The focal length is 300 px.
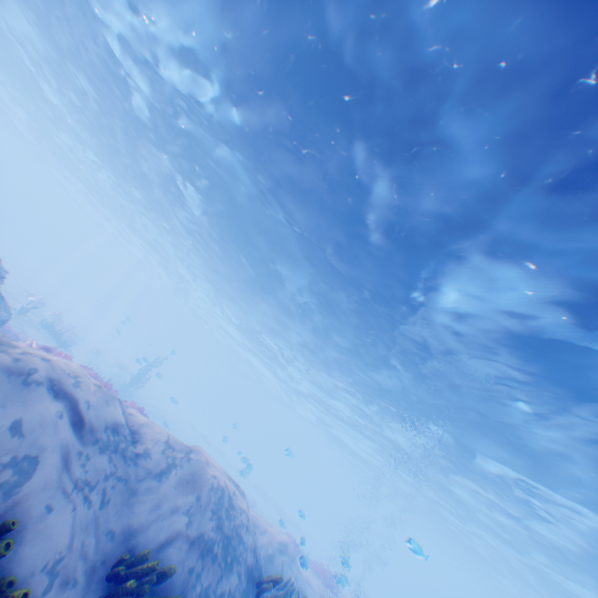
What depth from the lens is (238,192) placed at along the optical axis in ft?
53.8

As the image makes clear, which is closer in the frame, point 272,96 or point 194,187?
point 272,96

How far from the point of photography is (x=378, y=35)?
7293mm

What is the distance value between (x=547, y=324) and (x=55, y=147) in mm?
51777

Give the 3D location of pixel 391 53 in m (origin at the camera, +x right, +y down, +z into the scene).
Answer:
(2.27, -6.06, 7.39)

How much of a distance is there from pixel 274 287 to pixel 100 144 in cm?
2021

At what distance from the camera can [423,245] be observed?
10.7 meters

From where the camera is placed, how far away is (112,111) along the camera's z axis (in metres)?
20.0

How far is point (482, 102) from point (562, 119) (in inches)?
63.4

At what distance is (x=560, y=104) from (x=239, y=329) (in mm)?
36544

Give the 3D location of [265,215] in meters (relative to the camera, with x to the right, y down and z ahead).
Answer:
(-1.80, -4.53, 16.20)

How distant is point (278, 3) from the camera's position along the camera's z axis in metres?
8.32

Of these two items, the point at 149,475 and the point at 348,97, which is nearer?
the point at 149,475

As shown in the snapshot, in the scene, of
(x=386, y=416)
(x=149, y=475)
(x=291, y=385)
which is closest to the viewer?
(x=149, y=475)

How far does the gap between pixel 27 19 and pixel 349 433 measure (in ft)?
152

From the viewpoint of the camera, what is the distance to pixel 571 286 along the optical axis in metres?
8.32

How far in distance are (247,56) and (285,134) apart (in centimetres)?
263

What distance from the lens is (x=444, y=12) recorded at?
6273 mm

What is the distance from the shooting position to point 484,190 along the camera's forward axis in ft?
26.6

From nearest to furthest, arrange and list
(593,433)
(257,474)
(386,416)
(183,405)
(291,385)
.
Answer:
(593,433) < (386,416) < (291,385) < (183,405) < (257,474)

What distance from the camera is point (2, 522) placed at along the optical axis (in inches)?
134

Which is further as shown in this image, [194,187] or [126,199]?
[126,199]

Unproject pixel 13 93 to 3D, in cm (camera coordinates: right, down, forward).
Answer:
(-3204, -2302, 3356)
